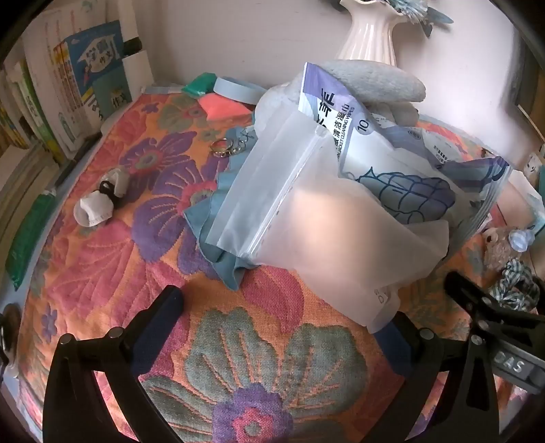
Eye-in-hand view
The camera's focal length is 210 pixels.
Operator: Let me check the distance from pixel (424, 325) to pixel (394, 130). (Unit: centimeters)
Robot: 11.4 cm
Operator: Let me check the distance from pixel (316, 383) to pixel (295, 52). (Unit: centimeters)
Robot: 41.4 cm
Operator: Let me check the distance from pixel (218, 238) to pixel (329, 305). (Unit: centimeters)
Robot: 7.0 cm
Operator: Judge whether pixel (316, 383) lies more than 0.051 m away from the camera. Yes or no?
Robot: Yes
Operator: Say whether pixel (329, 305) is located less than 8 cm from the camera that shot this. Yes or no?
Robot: No
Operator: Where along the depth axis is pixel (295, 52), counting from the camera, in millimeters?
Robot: 271 mm
